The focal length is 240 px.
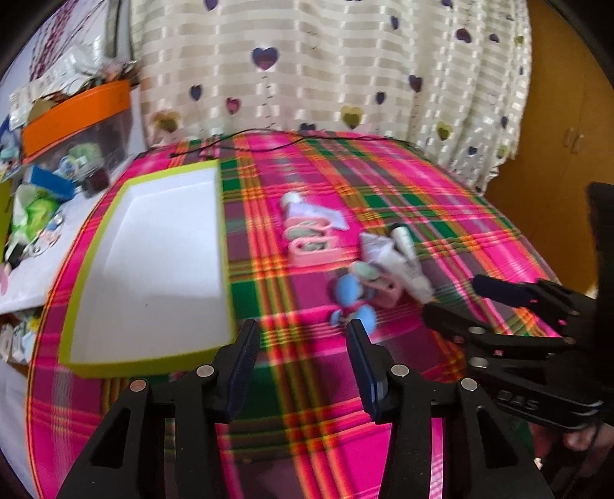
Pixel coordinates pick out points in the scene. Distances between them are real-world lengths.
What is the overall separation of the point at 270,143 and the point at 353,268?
397 mm

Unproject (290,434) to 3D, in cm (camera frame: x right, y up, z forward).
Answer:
(-0.9, -10.6, 11.9)

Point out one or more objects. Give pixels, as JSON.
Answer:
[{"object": "empty green-rimmed box", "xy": [221, 215]}]

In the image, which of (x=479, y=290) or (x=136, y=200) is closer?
(x=479, y=290)

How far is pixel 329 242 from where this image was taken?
228mm

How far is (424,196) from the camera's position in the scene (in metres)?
0.351

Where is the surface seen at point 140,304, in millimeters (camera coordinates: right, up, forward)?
(-145, -36, 169)

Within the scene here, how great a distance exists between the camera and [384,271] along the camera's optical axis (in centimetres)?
19.3

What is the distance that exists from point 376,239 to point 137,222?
0.292 meters

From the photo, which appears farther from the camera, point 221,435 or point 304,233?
point 304,233

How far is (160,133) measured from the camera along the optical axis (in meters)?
0.436

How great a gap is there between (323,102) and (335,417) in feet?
2.201

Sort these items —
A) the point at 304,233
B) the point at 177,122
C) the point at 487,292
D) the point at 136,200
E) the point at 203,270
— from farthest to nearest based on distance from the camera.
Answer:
the point at 177,122
the point at 136,200
the point at 304,233
the point at 203,270
the point at 487,292

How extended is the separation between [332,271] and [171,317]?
0.479ft

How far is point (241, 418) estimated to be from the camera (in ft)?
0.404

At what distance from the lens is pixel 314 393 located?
14.0 centimetres

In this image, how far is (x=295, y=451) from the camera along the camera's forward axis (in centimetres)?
11.1

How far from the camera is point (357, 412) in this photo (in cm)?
13.1
